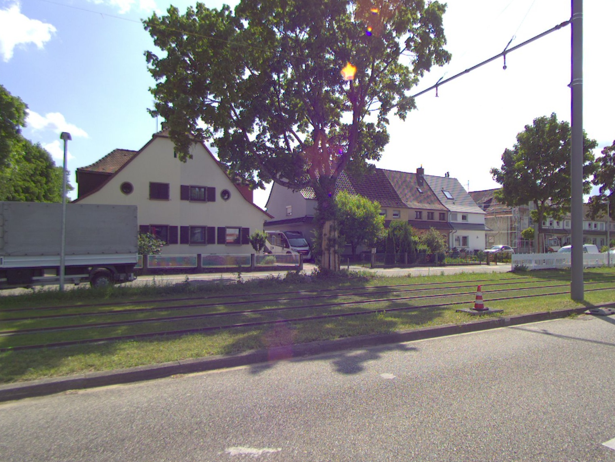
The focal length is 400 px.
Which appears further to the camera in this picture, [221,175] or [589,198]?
[589,198]

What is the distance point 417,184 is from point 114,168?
34.1 meters

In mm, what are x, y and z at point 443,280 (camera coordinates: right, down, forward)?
(5654, 1959, 16434)

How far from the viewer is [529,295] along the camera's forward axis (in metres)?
11.4

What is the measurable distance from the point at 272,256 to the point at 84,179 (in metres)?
13.3

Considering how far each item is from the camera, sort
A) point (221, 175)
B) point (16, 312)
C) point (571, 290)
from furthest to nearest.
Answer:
1. point (221, 175)
2. point (571, 290)
3. point (16, 312)

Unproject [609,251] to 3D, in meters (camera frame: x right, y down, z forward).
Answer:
(22.61, 1.49, 29.25)

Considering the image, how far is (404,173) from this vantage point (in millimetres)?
49153

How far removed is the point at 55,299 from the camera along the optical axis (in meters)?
10.8

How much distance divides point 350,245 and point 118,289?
26.6 meters

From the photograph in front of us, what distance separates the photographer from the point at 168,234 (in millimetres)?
27580

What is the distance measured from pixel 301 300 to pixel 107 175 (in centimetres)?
2016

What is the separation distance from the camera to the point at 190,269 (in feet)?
73.4

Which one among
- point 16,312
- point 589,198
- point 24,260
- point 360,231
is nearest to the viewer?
point 16,312

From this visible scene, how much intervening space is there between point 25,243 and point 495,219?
2142 inches

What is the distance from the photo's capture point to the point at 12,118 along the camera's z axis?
40.9 ft

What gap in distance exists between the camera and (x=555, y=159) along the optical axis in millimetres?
23902

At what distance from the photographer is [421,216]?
148ft

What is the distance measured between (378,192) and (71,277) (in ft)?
115

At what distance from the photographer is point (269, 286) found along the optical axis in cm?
1373

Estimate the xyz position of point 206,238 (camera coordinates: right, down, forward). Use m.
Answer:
(-7.23, 0.54, 28.91)

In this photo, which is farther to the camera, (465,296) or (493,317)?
(465,296)

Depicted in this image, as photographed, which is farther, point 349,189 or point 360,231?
point 349,189
